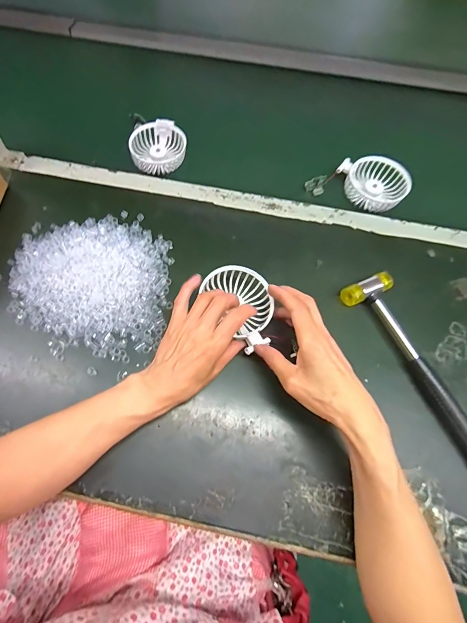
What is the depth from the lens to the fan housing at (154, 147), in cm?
54.8
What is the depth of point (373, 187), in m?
0.512
